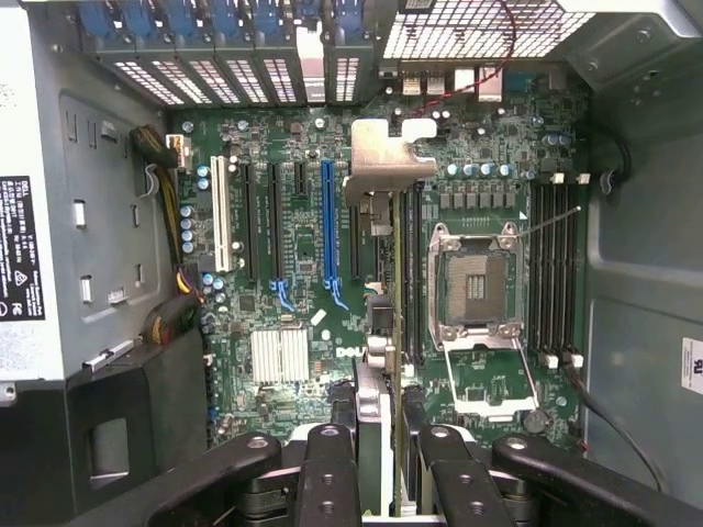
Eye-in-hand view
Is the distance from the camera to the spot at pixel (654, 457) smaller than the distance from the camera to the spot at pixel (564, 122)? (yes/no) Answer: Yes
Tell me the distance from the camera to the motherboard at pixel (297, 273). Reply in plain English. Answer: 34 centimeters or so.
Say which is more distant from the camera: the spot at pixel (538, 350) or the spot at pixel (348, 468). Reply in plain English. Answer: The spot at pixel (538, 350) is the more distant one.
